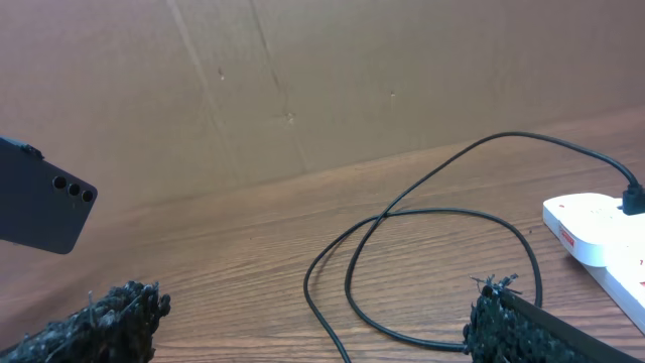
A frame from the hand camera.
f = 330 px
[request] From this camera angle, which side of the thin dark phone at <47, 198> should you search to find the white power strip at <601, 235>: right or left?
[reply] Right.
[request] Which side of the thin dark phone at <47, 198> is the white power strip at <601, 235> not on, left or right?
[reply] Left.
